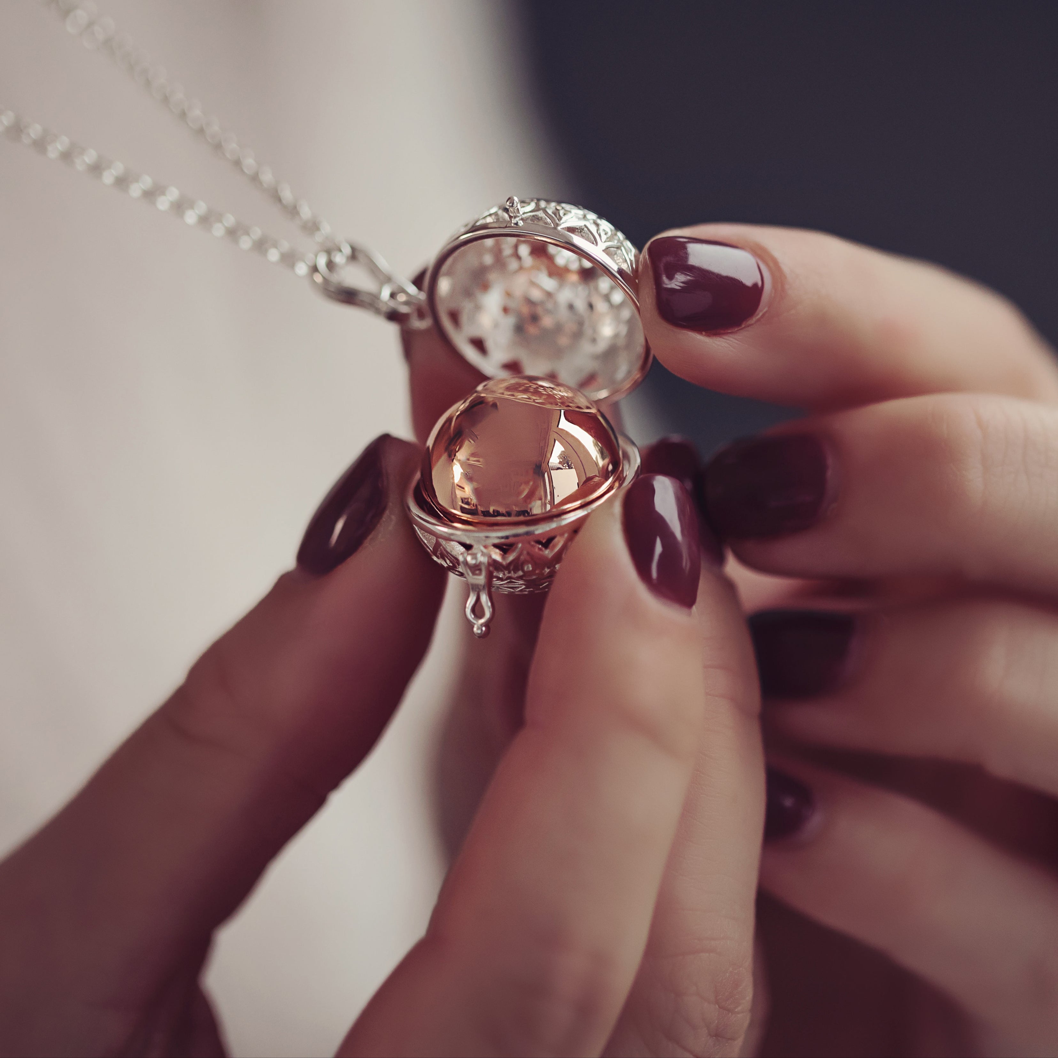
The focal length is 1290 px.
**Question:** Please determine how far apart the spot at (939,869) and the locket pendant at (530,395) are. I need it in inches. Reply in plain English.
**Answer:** Around 2.5 inches, point to point.

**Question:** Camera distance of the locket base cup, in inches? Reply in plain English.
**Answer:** 4.1 inches from the camera.

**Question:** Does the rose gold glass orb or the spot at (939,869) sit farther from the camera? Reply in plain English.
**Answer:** My answer is the spot at (939,869).

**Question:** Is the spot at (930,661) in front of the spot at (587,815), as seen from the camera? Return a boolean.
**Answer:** false

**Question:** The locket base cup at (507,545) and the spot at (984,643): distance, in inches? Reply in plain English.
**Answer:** It's about 2.0 inches.

